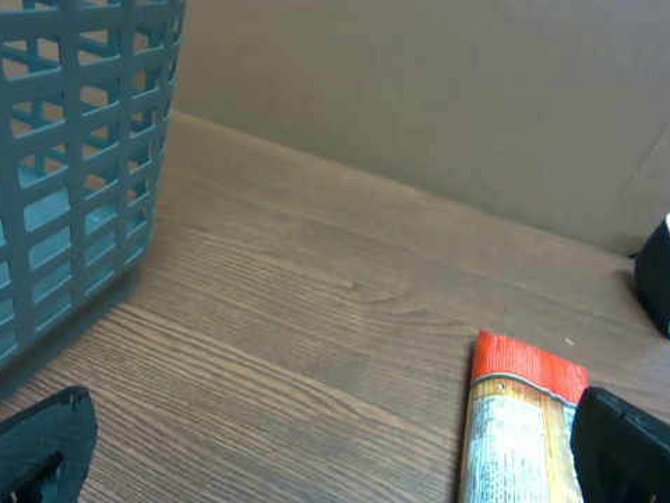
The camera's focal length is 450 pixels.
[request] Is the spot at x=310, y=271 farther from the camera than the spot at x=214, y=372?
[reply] Yes
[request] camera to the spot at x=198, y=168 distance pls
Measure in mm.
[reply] 536
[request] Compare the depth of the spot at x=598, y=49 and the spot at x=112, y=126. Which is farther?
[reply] spot at x=598, y=49
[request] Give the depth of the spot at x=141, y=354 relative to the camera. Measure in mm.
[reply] 298
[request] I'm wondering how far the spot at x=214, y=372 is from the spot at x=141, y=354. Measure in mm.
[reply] 50
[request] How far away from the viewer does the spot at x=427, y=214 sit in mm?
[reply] 561
